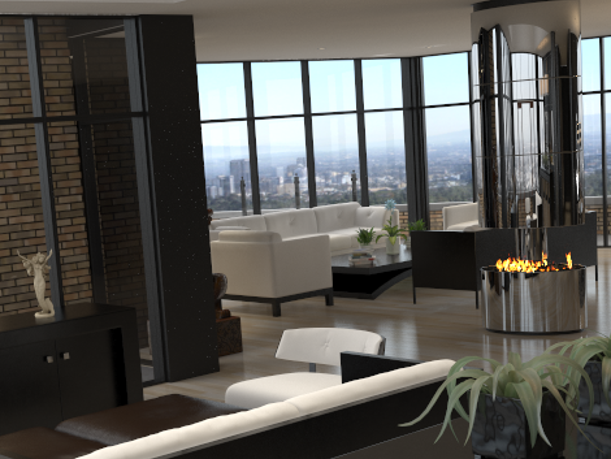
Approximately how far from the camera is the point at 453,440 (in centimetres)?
266

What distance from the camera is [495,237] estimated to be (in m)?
11.4

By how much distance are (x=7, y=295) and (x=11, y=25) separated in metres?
1.84

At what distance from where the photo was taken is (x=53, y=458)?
4.91m

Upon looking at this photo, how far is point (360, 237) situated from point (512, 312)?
3548 mm

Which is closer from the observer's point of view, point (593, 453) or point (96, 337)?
point (593, 453)

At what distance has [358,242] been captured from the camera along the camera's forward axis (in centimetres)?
1448

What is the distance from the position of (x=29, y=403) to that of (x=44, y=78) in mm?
2317

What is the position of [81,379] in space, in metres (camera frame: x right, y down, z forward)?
(-1.46, 0.98, 7.37)

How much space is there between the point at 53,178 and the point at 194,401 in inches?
109

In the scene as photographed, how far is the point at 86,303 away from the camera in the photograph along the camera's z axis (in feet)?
25.9

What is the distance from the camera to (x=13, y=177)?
780 cm

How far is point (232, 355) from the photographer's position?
9594 mm

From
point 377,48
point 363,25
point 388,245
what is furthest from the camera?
point 377,48

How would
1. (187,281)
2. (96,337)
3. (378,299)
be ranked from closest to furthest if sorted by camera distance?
(96,337), (187,281), (378,299)

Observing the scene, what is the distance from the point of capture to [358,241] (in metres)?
13.2

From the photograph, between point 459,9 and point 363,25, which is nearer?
point 459,9

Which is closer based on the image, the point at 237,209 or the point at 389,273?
the point at 389,273

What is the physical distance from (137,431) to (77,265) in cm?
305

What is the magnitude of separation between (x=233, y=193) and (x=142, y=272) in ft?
19.2

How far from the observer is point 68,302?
26.6ft

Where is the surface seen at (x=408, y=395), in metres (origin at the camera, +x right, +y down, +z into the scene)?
(0.41, 0.67, 4.63)

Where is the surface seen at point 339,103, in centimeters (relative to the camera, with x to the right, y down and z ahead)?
(44, -166, 1560)
